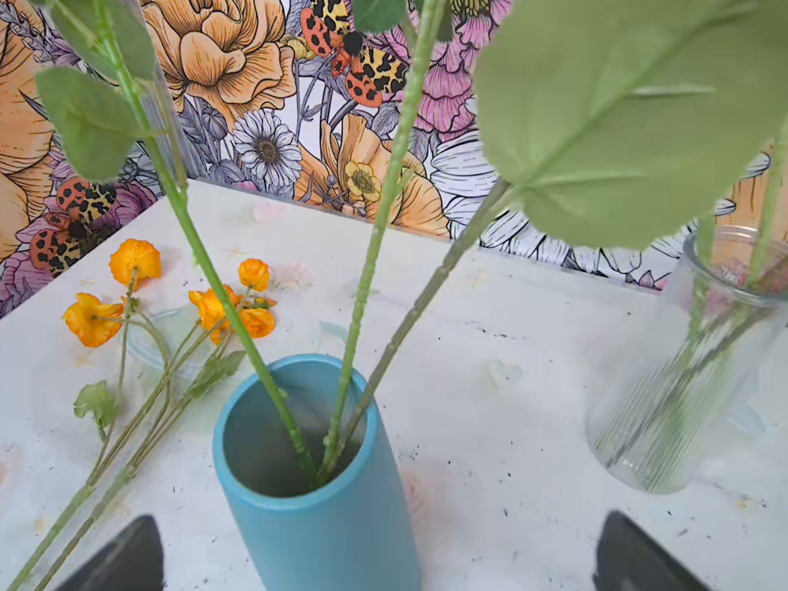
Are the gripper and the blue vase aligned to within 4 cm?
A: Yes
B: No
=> B: No
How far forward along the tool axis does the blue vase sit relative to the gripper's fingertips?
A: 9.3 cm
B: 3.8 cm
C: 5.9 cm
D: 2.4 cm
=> C: 5.9 cm
